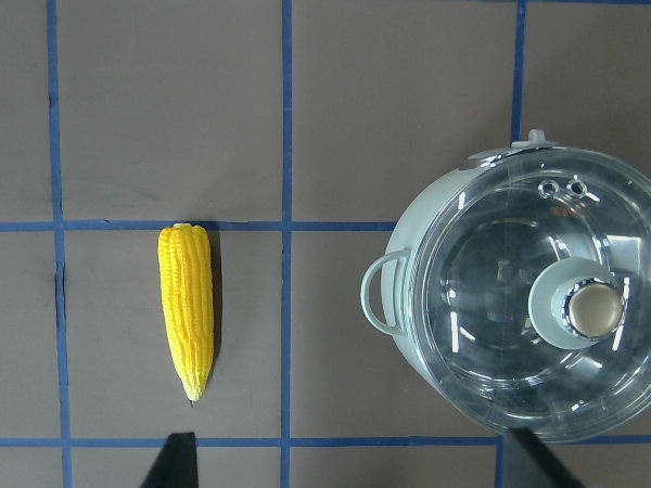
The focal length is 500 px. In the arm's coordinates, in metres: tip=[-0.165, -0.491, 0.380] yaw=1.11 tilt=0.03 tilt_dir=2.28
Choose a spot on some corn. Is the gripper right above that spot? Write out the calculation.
Corn: pixel (184, 244)
Going straight down, the gripper lands at: (314, 288)
Error right in the picture ≈ -0.127 m
Error up in the picture ≈ 0.051 m
Picture right, in the arm's axes = (cos(yaw), sin(yaw)) = (cos(1.11), sin(1.11)) = (0.445, 0.896)
Picture up, in the arm's axes = (-sin(yaw), cos(yaw)) = (-0.896, 0.445)
Move = error right × picture right + error up × picture up = -0.127 × (0.445, 0.896) + 0.051 × (-0.896, 0.445) = (-0.102, -0.091) m
Target = tip + move = (-0.165, -0.491) + (-0.102, -0.091) = (-0.267, -0.582) m
Distance to move = √((-0.102)² + (-0.091)²) = 0.137 m
Lined up (within 0.02 m)? 0.137 ≥ 0.02, so no
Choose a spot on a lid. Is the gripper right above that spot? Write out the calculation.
Lid: pixel (550, 297)
Going straight down, the gripper lands at: (314, 288)
Error right in the picture ≈ 0.169 m
Error up in the picture ≈ 0.015 m
Picture right, in the arm's axes = (cos(yaw), sin(yaw)) = (cos(1.11), sin(1.11)) = (0.445, 0.896)
Picture up, in the arm's axes = (-sin(yaw), cos(yaw)) = (-0.896, 0.445)
Move = error right × picture right + error up × picture up = 0.169 × (0.445, 0.896) + 0.015 × (-0.896, 0.445) = (0.062, 0.158) m
Target = tip + move = (-0.165, -0.491) + (0.062, 0.158) = (-0.103, -0.333) m
Distance to move = √(0.062² + 0.158²) = 0.170 m
Lined up (within 0.02 m)? 0.170 ≥ 0.02, so no
